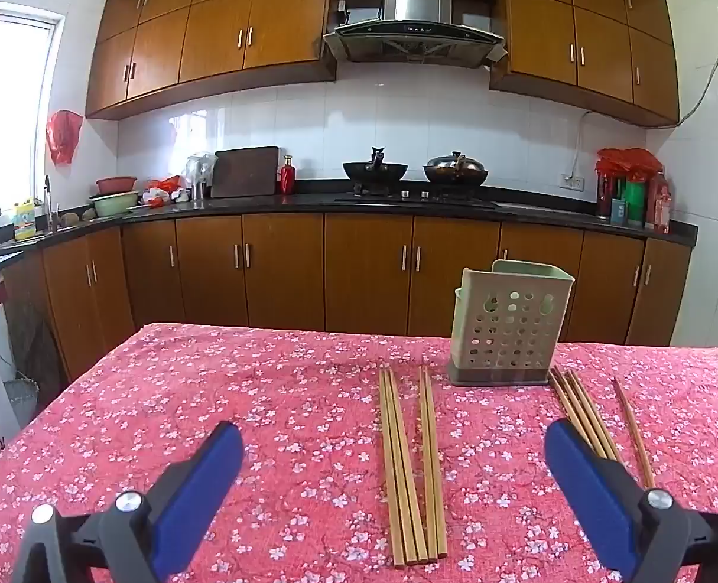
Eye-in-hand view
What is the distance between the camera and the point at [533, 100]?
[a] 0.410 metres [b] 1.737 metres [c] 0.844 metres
b
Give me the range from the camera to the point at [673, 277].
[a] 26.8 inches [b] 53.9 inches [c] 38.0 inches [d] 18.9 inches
b
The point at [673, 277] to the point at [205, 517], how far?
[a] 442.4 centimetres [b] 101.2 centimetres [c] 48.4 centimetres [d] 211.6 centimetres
d
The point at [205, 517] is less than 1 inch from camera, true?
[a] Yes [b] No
b
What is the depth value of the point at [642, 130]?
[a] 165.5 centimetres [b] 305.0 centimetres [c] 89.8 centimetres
a
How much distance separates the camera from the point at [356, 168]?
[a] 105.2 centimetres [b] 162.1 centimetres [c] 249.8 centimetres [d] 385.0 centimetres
b
